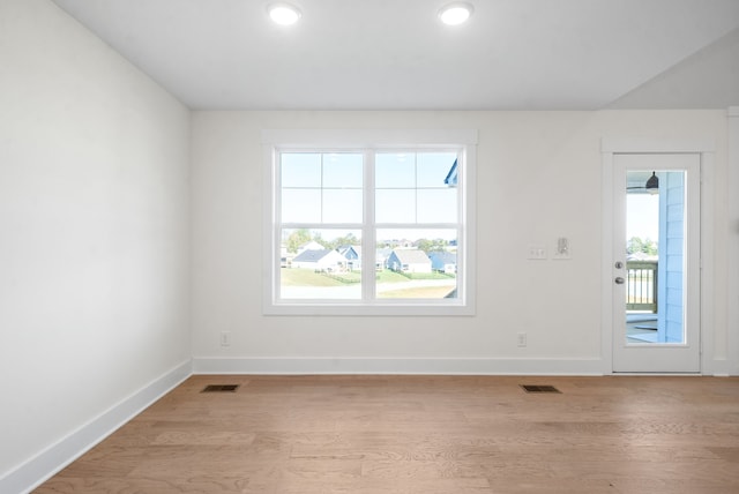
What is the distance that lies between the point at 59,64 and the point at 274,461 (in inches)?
98.8

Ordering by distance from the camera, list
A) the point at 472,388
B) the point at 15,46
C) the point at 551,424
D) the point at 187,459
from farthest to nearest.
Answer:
the point at 472,388 → the point at 551,424 → the point at 187,459 → the point at 15,46

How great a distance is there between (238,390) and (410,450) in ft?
5.46

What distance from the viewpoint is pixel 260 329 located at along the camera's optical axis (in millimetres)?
3736

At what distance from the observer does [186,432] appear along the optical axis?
100 inches

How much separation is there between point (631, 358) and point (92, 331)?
4.45 meters

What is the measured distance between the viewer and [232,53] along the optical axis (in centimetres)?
263

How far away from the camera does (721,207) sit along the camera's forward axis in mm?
3686

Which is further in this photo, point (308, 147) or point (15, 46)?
point (308, 147)

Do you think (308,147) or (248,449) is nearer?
(248,449)

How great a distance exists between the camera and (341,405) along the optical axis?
297 cm

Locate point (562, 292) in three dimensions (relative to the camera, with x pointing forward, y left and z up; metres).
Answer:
(3.71, -1.85, -0.44)

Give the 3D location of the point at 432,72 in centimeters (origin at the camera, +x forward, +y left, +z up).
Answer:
(289, -47, 131)

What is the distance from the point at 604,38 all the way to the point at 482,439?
263 cm

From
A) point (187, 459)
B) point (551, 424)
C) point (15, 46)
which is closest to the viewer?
point (15, 46)

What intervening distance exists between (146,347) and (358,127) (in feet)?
8.59

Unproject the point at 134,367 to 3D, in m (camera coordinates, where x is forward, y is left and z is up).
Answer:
(2.85, 1.72, -0.89)

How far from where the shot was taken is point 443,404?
2.99 metres

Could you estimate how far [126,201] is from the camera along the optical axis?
2754 mm

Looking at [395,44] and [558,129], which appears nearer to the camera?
[395,44]

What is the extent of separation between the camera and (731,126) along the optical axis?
144 inches

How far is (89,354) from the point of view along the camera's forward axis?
2377 mm

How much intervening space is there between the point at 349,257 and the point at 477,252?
1256 millimetres
